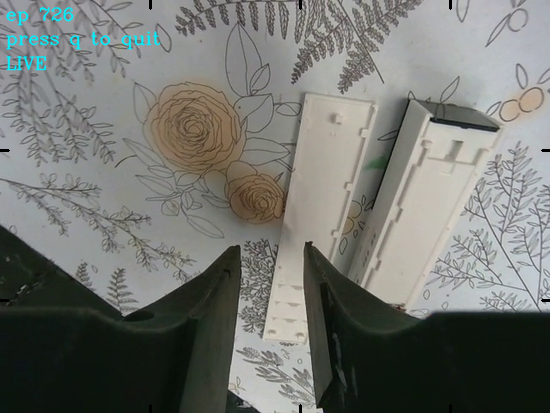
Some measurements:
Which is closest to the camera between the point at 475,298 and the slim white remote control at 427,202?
The slim white remote control at 427,202
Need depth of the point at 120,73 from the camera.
12.9 centimetres
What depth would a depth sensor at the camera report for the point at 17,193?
15.8 centimetres
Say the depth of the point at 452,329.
3.3 centimetres
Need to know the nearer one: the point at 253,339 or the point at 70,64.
The point at 70,64
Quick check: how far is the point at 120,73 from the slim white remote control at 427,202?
12.8 centimetres
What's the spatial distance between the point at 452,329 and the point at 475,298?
18.8 centimetres
